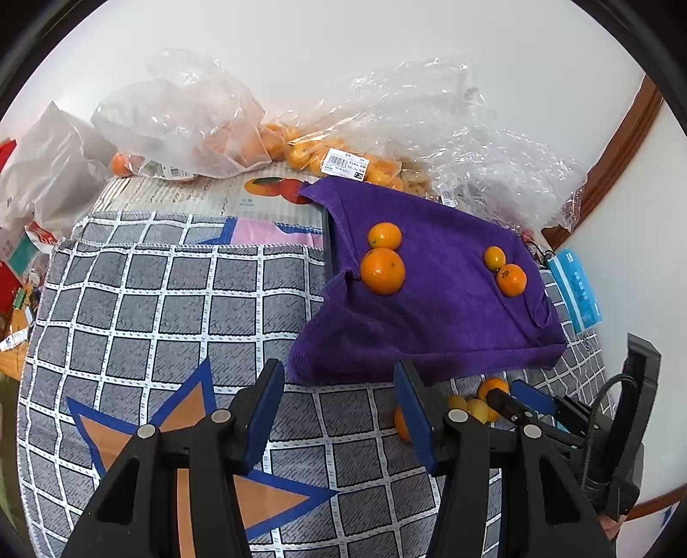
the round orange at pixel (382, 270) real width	4.0 cm
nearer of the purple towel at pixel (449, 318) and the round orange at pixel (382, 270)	the round orange
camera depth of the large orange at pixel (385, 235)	25.1 cm
